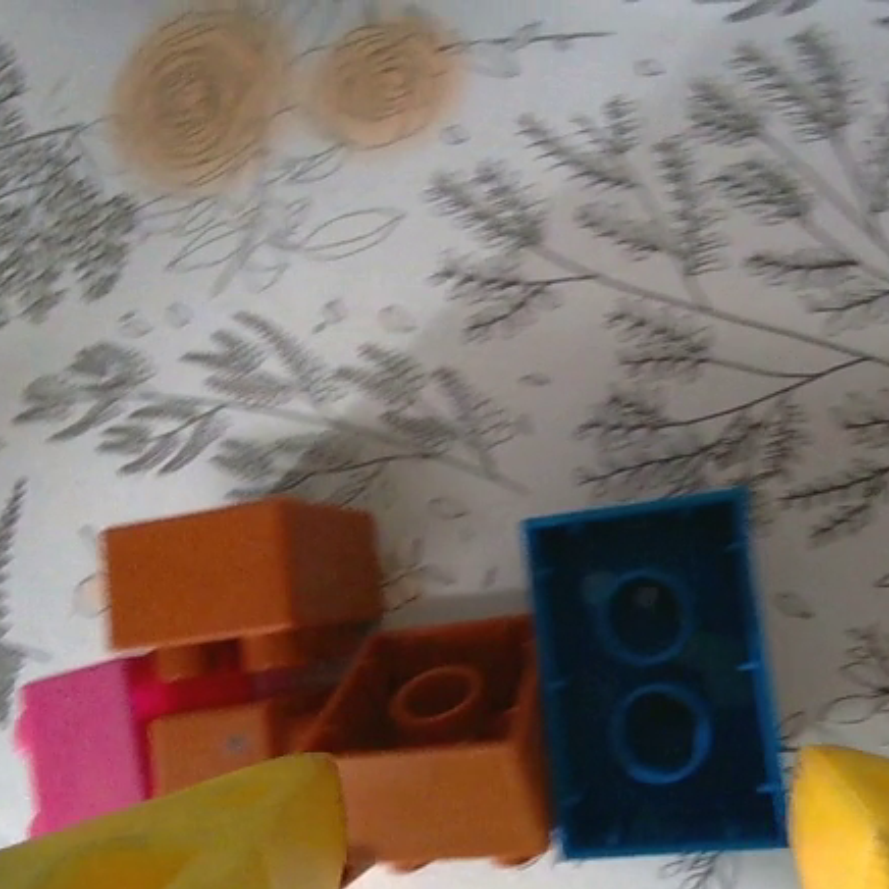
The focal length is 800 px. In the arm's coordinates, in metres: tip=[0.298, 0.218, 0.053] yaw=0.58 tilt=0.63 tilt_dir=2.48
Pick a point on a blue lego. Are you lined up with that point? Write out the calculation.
Blue lego: at (659, 698)
Spot straight below the gripper: (599, 762)
Gap right in the picture ≈ 0.008 m
Gap up in the picture ≈ 0.009 m
Picture right, in the arm's axes = (cos(yaw), sin(yaw)) = (cos(0.58), sin(0.58)) = (0.836, 0.548)
Picture up, in the arm's axes = (-sin(yaw), cos(yaw)) = (-0.548, 0.836)
Move = gap right × picture right + gap up × picture up = 0.008 × (0.836, 0.548) + 0.009 × (-0.548, 0.836) = (0.002, 0.012) m
New position = tip + move = (0.298, 0.218) + (0.002, 0.012) = (0.300, 0.230) m
Distance to move = √(0.002² + 0.012²) = 0.012 m
Lined up (within 0.02 m)? 0.012 < 0.02, so yes
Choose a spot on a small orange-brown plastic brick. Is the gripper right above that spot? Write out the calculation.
Small orange-brown plastic brick: at (433, 714)
Spot straight below the gripper: (599, 762)
Gap right in the picture ≈ -0.024 m
Gap up in the picture ≈ 0.006 m
Picture right, in the arm's axes = (cos(yaw), sin(yaw)) = (cos(0.58), sin(0.58)) = (0.836, 0.548)
Picture up, in the arm's axes = (-sin(yaw), cos(yaw)) = (-0.548, 0.836)
Move = gap right × picture right + gap up × picture up = -0.024 × (0.836, 0.548) + 0.006 × (-0.548, 0.836) = (-0.023, -0.008) m
New position = tip + move = (0.298, 0.218) + (-0.023, -0.008) = (0.275, 0.210) m
Distance to move = √((-0.023)² + (-0.008)²) = 0.024 m
Lined up (within 0.02 m)? 0.024 ≥ 0.02, so no
